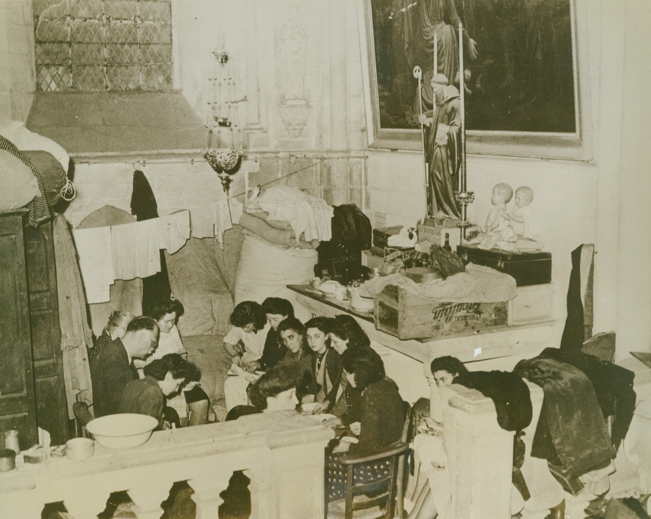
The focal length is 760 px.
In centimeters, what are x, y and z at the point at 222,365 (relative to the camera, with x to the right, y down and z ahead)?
(-90, 92, 658)

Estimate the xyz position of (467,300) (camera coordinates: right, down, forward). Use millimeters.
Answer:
(929, 269, 4965)

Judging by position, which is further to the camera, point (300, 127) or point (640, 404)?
point (300, 127)

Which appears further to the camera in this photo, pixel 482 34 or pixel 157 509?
pixel 482 34

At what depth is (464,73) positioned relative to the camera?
5508mm

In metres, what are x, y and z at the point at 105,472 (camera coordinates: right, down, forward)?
(-1.03, 1.00, 3.54)

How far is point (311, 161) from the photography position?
768 cm

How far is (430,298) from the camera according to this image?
16.2ft

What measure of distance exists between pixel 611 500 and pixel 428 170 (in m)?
2.85

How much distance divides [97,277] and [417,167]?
9.39 ft

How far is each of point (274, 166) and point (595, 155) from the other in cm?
370

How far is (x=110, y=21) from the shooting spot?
6953 millimetres

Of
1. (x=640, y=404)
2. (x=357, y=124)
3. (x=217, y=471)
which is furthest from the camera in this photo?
(x=357, y=124)

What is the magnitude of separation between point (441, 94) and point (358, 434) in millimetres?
2653

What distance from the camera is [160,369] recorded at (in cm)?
578

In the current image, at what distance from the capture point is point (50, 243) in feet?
17.4

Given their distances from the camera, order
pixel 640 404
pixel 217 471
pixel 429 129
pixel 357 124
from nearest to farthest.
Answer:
pixel 217 471, pixel 640 404, pixel 429 129, pixel 357 124

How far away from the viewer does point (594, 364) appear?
4.65 metres

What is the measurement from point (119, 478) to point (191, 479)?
34cm

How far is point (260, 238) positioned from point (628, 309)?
11.3 feet

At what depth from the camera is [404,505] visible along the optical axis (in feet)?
16.2

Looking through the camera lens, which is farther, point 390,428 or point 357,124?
point 357,124

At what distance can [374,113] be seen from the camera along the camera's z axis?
7.00 meters
